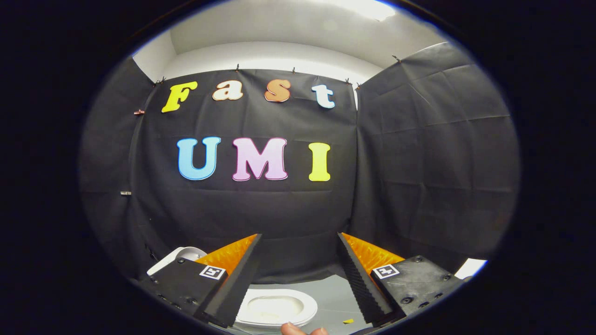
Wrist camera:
Prompt: Compare the depth of pixel (x=238, y=211) and pixel (x=314, y=256); which is closer to the camera?
Response: Pixel (x=238, y=211)

Prompt: How far off is pixel (x=314, y=256) from pixel (x=238, y=211) (cm)? No need to be exact.
Response: 78 centimeters

Prompt: What depth does the camera see pixel (x=353, y=81) at (cm)? No need to be exact.
Response: 121 centimeters

